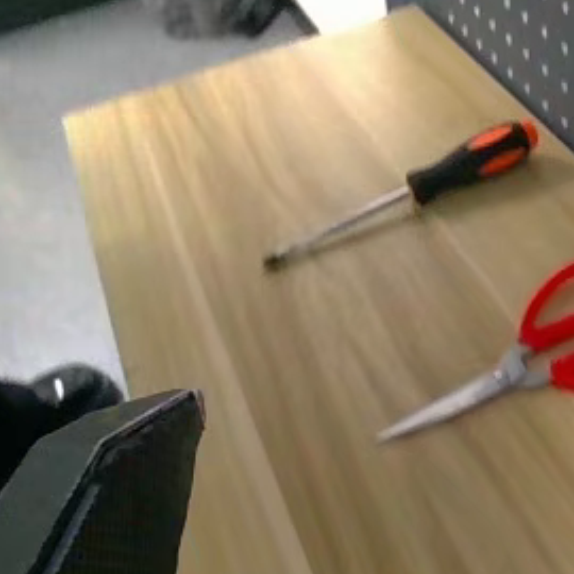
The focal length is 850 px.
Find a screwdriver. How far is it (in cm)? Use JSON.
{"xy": [494, 152], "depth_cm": 49.6}
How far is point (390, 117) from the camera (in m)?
0.564
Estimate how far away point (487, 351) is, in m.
0.413
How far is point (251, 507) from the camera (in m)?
0.366
